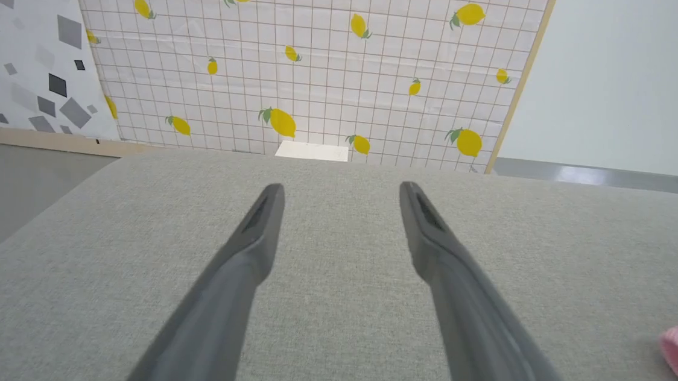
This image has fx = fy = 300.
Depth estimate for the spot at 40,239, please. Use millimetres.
273 millimetres
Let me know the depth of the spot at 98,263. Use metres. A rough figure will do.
0.25 metres
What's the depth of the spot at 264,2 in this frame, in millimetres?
717 millimetres
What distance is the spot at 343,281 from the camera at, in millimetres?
251 millimetres
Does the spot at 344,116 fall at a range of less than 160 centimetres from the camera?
Yes
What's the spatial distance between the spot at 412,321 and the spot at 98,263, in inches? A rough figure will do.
11 inches
